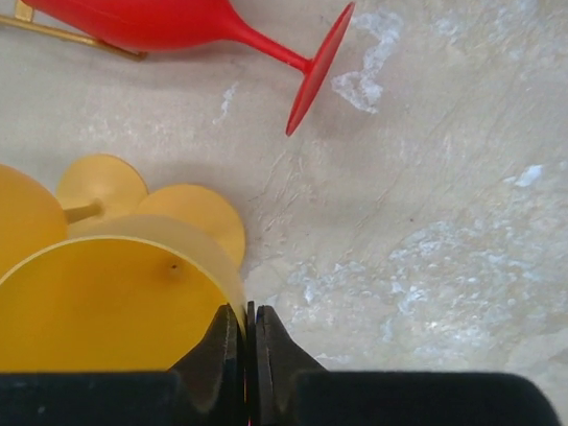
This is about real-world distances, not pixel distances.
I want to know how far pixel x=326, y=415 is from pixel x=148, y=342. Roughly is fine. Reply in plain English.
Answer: ~6 inches
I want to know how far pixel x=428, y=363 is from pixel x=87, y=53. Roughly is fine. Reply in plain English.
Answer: ~12 inches
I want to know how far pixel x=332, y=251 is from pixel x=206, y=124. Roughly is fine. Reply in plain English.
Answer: ~5 inches
